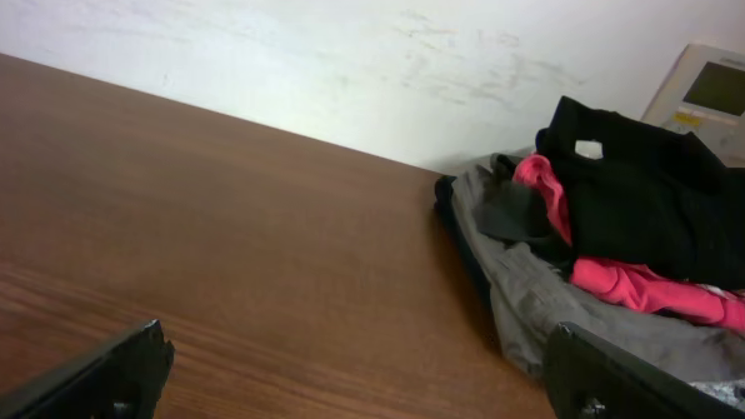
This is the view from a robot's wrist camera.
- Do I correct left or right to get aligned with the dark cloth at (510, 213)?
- right
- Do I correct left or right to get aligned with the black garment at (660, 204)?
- right
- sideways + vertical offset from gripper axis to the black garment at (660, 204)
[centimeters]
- 24.7 cm right / 7.4 cm down
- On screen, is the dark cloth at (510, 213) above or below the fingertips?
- above
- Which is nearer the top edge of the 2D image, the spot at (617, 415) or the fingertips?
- the fingertips
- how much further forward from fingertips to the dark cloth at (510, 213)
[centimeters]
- 26.9 cm
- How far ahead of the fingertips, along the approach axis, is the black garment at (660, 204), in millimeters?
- 224 mm
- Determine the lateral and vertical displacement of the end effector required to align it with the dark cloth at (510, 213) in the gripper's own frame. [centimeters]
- 14.5 cm right / 10.6 cm down
